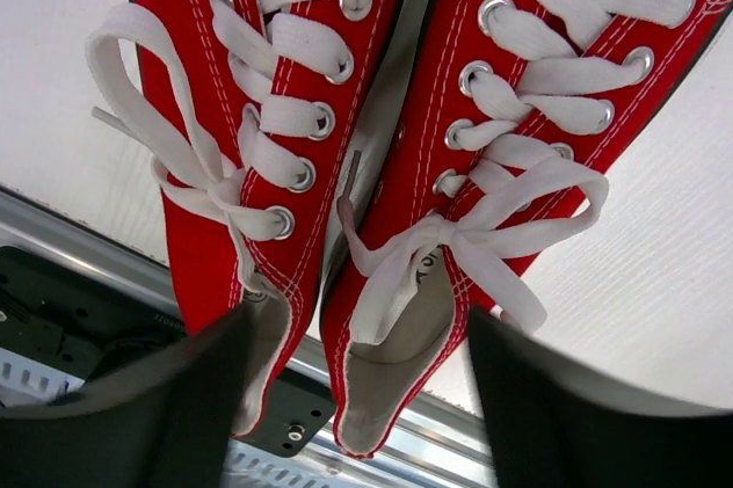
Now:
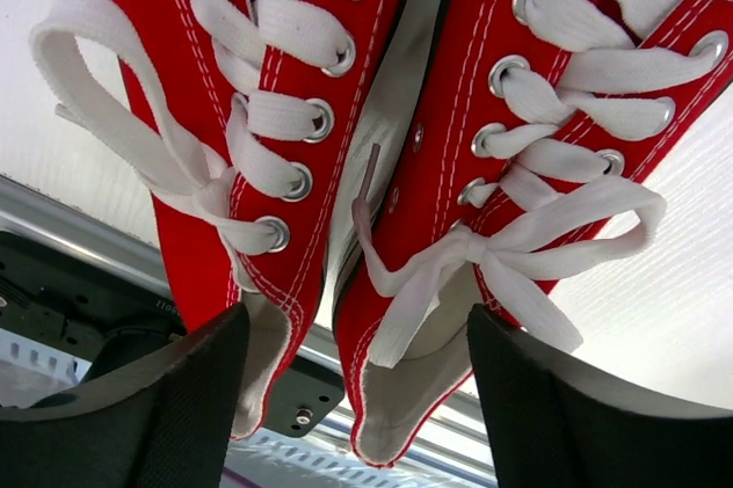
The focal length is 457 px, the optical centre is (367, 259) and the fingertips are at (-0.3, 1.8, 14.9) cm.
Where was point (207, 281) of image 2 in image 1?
[211, 282]
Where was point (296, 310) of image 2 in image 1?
[297, 297]
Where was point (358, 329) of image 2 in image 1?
[343, 314]
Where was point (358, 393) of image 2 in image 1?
[342, 379]
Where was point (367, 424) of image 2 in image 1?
[349, 416]
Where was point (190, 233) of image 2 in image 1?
[199, 234]
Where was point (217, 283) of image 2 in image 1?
[221, 283]
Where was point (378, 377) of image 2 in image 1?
[362, 371]
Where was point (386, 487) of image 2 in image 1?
out of view
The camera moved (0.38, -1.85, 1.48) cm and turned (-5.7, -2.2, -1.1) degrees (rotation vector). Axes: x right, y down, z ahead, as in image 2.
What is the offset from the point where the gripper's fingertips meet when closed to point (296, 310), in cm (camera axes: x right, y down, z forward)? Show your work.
Same point in image 1: (297, 297)
Lens distortion: small
Corrected for the turn = (297, 297) rotated by (5.7, 2.2, 1.1) degrees = (315, 250)
Disparity in y = 250 - 310 = -60 px
Pixels from centre = 250 - 259 = -9 px
Depth = (focal length * move down - pixels from centre * move ahead) / disparity = (457 * (-1.85) - (-9) * 1.48) / (-60) = (-845.45 - (-13.32)) / (-60) = -832.13 / (-60) = 13.9 cm
Right of the camera = (x - centre x) * depth / focal length = (296 - 367) * 13.9 / 457 = -2.2 cm
Down from the camera = (y - centre y) * depth / focal length = (310 - 259) * 13.9 / 457 = 1.6 cm
From the fingertips = (right, down, depth) - fingertips = (-2.2, 1.6, 13.9) - (-0.3, 1.8, 14.9) = (-1.9, -0.2, -1.0) cm
Is that point where the fingertips would close? yes
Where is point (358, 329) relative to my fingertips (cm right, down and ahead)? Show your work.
Same point in image 1: (343, 314)
Lens distortion: small
Corrected for the turn = (343, 314) rotated by (5.7, 2.2, 1.1) degrees = (360, 268)
Disparity in y = 268 - 329 = -61 px
Pixels from centre = 268 - 259 = 9 px
Depth = (focal length * move down - pixels from centre * move ahead) / disparity = (457 * (-1.85) - 9 * 1.48) / (-61) = (-845.45 - 13.32) / (-61) = -858.77 / (-61) = 14.1 cm
Right of the camera = (x - centre x) * depth / focal length = (358 - 367) * 14.1 / 457 = -0.3 cm
Down from the camera = (y - centre y) * depth / focal length = (329 - 259) * 14.1 / 457 = 2.2 cm
From the fingertips = (right, down, depth) - fingertips = (-0.3, 2.2, 14.1) - (-0.3, 1.8, 14.9) = (0.0, 0.4, -0.8) cm
Is that point where the fingertips would close? yes
